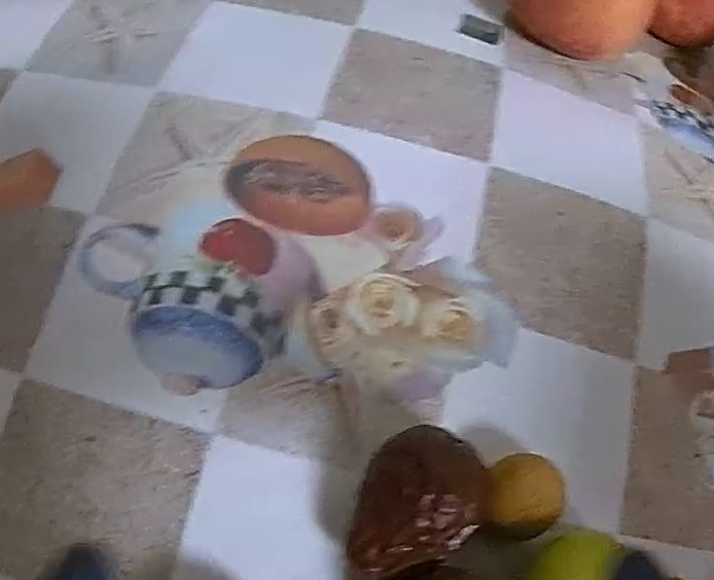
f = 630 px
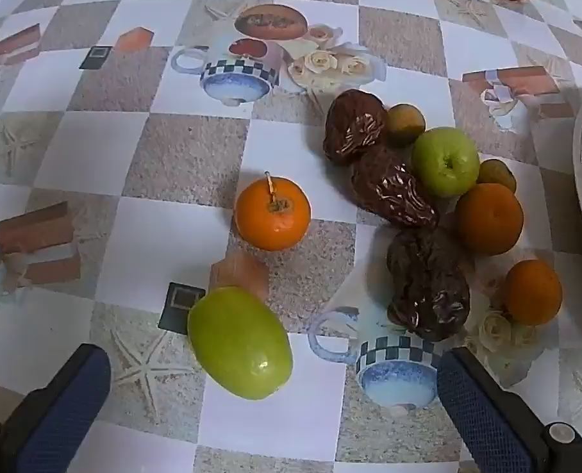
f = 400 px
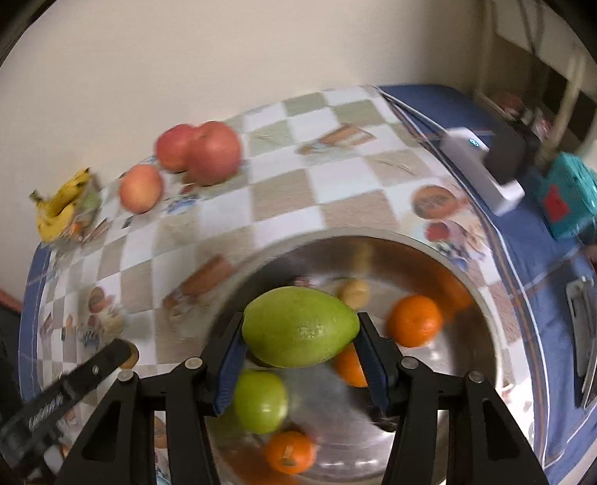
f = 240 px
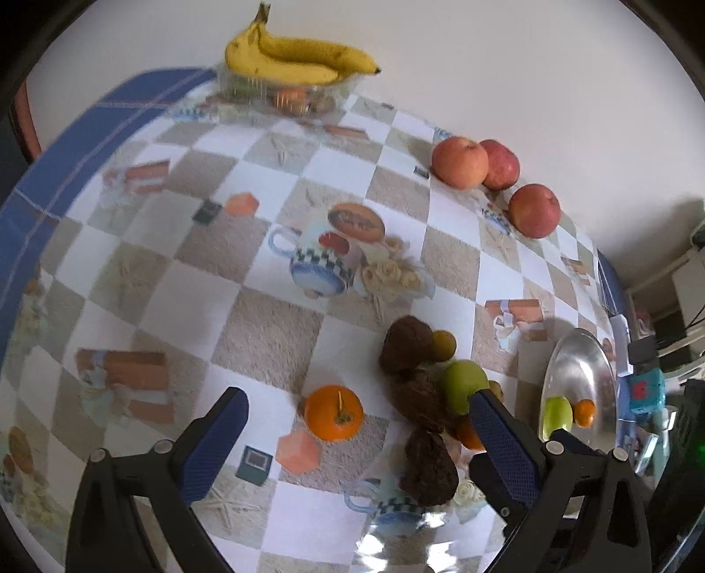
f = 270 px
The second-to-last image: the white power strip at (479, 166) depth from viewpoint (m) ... 0.196
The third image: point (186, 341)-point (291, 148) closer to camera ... point (186, 341)
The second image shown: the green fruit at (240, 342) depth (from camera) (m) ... 0.151
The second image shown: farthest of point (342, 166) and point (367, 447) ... point (342, 166)
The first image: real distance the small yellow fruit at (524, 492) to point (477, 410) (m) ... 0.036
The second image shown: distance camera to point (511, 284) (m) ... 0.183
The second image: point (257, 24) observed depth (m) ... 0.261
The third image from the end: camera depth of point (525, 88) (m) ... 0.253
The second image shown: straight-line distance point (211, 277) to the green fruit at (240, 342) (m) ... 0.054
